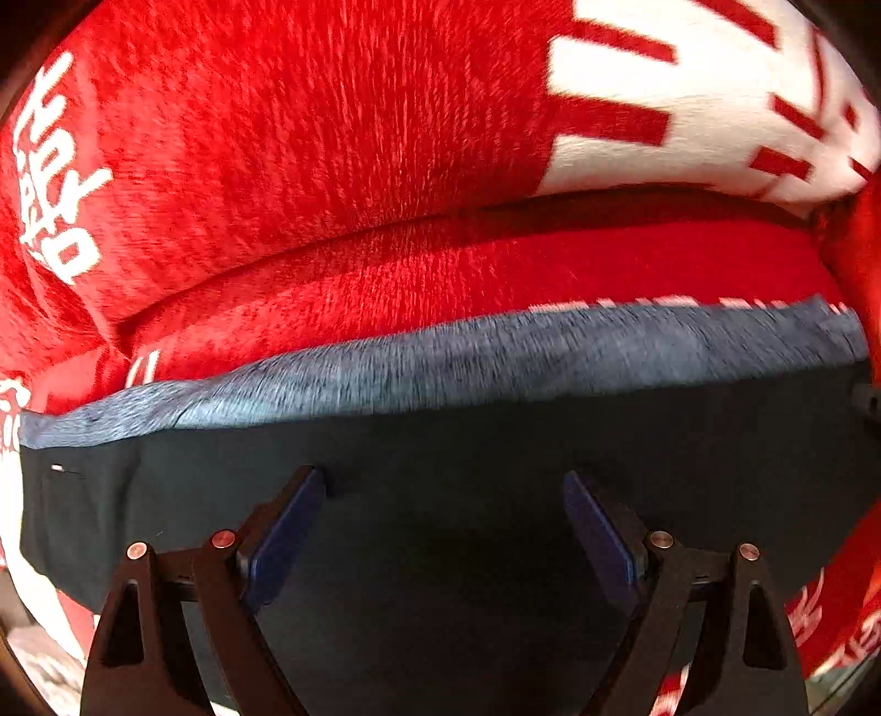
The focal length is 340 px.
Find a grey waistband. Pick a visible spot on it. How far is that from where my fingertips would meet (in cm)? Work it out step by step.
Where the fingertips would meet: pixel (442, 464), depth ≈ 13.1 cm
Grey waistband: pixel (585, 351), depth ≈ 13.3 cm
Forward = object depth − fingertip depth = 13.3 − 13.1 = 0.2 cm
Right of the fingertips ≈ 5.9 cm
Down from the fingertips ≈ -4.5 cm
Distance = √(forward² + right² + down²) = √(0.2² + 5.9² + (-4.5)²) = 7.4 cm
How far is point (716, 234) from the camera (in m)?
0.147
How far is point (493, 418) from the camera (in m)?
0.131
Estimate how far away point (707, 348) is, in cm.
12.6
